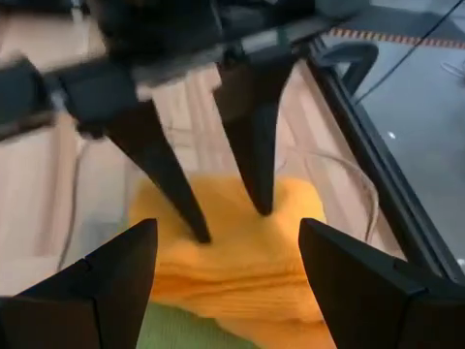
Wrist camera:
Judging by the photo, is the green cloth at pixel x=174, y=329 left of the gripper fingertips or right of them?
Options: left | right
left
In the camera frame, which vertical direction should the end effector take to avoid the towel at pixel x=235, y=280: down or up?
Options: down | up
up
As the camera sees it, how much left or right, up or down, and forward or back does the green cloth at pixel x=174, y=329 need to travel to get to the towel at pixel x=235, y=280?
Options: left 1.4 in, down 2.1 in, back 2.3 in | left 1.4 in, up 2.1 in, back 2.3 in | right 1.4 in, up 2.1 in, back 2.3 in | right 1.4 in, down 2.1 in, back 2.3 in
right 1.4 in, up 2.1 in, back 2.3 in
